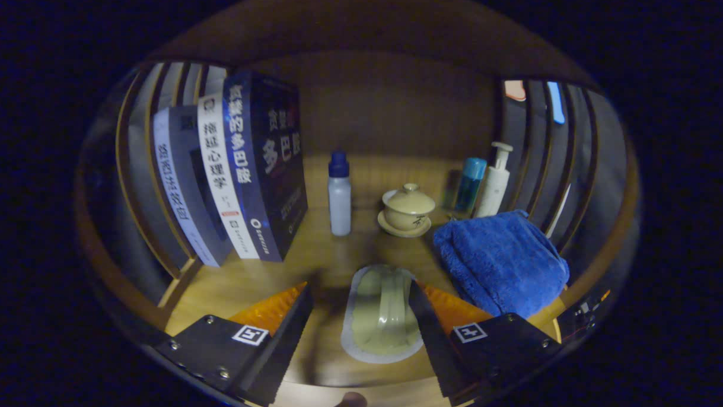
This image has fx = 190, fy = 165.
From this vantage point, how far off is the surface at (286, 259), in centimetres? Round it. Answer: 24
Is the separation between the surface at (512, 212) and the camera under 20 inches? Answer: Yes
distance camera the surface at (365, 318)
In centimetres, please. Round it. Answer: 13
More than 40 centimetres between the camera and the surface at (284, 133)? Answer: No
